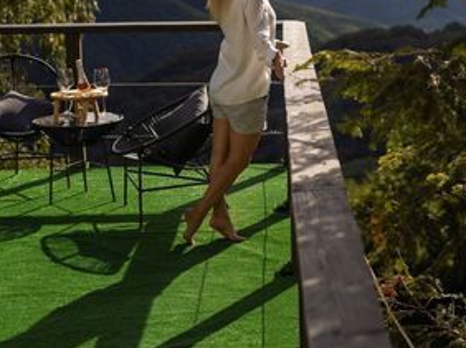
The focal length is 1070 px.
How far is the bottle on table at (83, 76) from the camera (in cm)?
595.7
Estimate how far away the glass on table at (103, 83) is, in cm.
585.9
